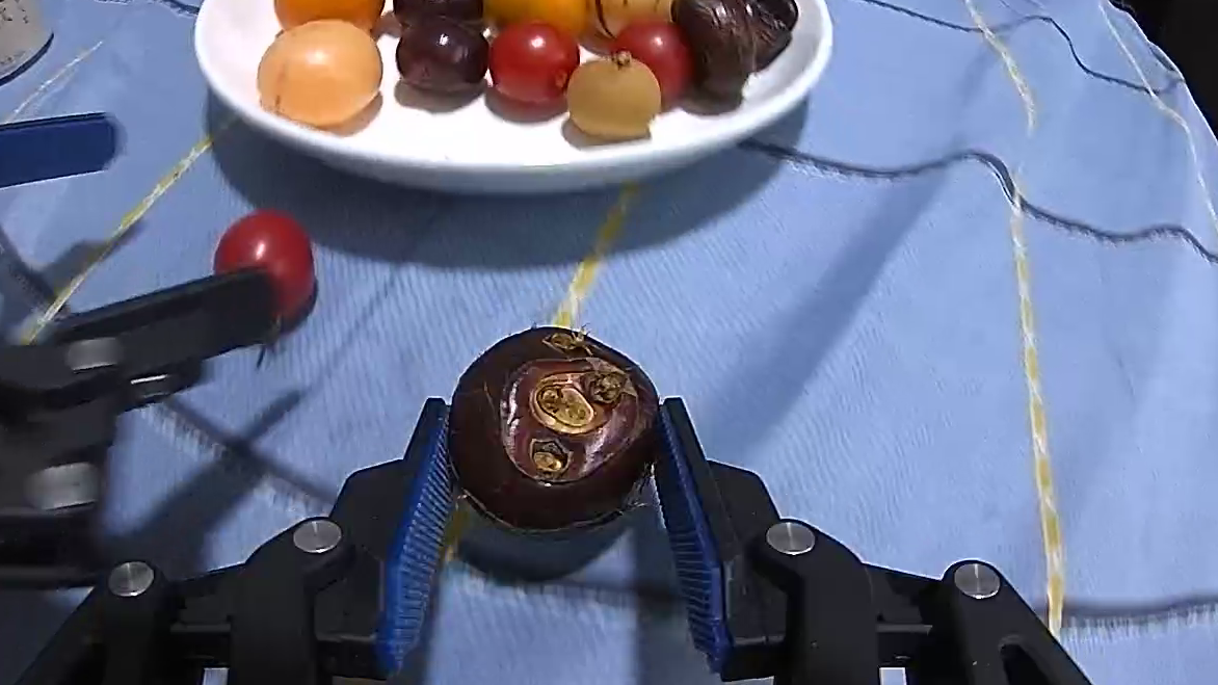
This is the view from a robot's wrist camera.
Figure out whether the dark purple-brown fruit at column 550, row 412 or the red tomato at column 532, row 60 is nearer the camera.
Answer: The dark purple-brown fruit.
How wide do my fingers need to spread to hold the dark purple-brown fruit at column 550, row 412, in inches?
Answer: Approximately 1.5 in.
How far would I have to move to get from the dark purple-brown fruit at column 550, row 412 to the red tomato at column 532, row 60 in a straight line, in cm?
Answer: Approximately 12.9 cm.
